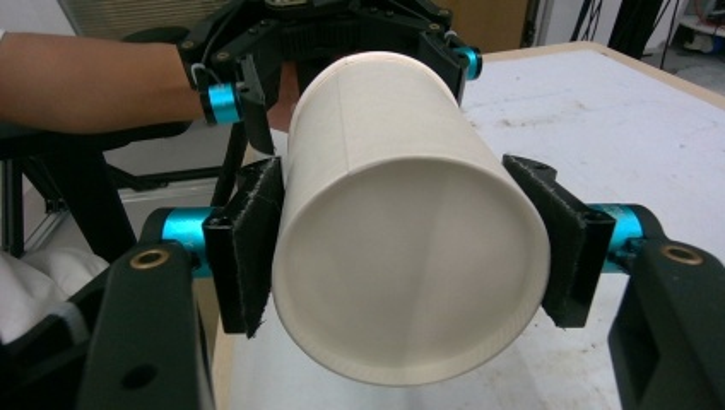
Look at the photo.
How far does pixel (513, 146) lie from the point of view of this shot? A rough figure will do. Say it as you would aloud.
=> three hundred seventy-three millimetres
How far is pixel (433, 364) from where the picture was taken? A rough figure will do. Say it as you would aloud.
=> ninety-one millimetres
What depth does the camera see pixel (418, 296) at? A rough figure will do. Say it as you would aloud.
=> eighty-five millimetres
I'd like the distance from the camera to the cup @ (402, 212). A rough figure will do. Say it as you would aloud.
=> seventy-six millimetres
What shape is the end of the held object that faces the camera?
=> Round
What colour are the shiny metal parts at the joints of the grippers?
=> Bright blue
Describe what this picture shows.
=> Two black grippers with blue joints hold a pale paper cup between them over a white tabletop, with a person's arm visible on the left.
